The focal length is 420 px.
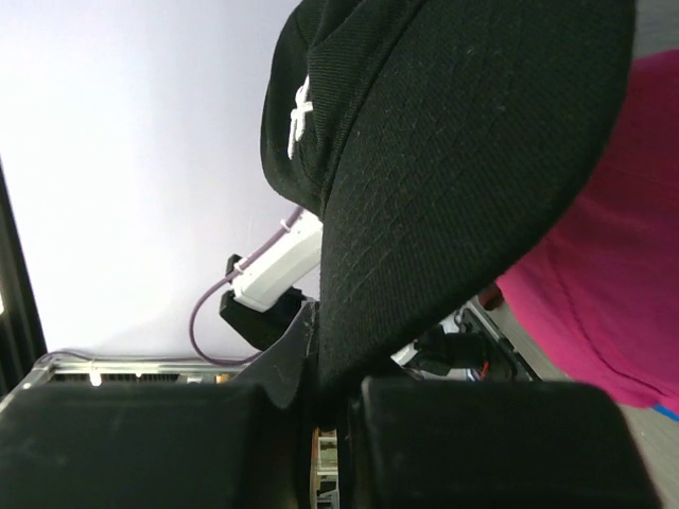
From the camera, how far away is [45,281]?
0.936m

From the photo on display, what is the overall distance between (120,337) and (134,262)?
212mm

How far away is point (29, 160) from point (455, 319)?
2.990ft

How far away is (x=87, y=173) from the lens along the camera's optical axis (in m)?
0.854

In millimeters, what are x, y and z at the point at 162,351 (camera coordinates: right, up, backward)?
(-430, -232, -1043)

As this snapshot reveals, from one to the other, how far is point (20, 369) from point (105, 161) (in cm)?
245.9

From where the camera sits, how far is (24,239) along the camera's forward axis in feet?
2.933

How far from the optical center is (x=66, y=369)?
3.280ft

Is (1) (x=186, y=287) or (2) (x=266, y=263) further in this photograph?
(1) (x=186, y=287)

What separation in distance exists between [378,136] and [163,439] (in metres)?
0.080

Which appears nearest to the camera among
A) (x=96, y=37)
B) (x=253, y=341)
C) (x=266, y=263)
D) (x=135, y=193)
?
(x=266, y=263)

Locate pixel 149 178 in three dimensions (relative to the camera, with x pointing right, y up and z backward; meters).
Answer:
(-0.387, 0.169, -0.869)

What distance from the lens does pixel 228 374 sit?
1056 mm

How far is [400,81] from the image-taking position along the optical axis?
9.3 centimetres

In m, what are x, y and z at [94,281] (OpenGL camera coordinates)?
(-0.547, -0.051, -0.948)

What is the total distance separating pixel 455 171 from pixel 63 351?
3.889ft

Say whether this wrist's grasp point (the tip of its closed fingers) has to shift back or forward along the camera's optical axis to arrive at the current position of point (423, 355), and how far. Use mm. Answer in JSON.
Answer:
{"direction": "forward", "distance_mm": 511}

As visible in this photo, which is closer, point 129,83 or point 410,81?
point 410,81

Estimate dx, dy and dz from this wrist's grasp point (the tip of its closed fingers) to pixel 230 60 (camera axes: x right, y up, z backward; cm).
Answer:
(-19.6, 40.0, -64.7)

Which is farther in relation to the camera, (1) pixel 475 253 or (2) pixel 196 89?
(2) pixel 196 89

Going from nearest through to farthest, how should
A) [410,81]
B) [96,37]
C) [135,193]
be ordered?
1. [410,81]
2. [96,37]
3. [135,193]

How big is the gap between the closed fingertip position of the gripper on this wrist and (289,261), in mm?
348

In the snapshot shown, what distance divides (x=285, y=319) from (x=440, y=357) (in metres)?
0.269

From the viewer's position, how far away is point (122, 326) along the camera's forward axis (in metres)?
1.001

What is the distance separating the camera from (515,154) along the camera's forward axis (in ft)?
0.218

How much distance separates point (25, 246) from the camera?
90.0 centimetres

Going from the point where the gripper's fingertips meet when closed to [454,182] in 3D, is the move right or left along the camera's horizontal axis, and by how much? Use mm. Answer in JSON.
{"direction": "right", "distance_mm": 24}
